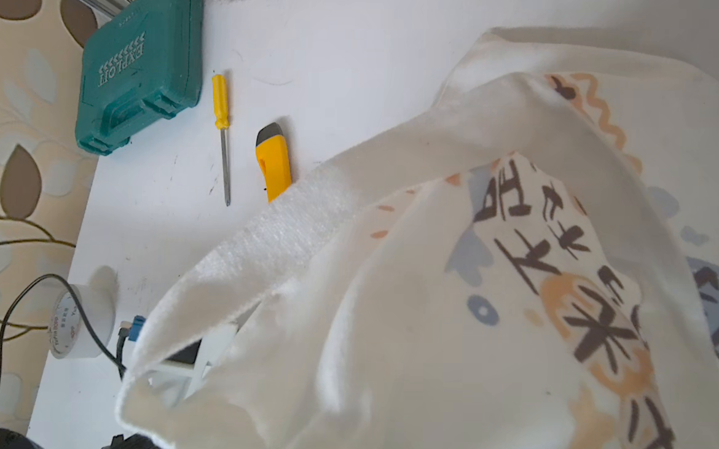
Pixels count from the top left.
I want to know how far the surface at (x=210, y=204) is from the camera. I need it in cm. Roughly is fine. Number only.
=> 48
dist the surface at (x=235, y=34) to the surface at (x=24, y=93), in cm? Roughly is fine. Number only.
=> 39
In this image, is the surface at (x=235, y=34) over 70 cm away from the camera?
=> no
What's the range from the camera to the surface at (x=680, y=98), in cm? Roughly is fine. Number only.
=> 27
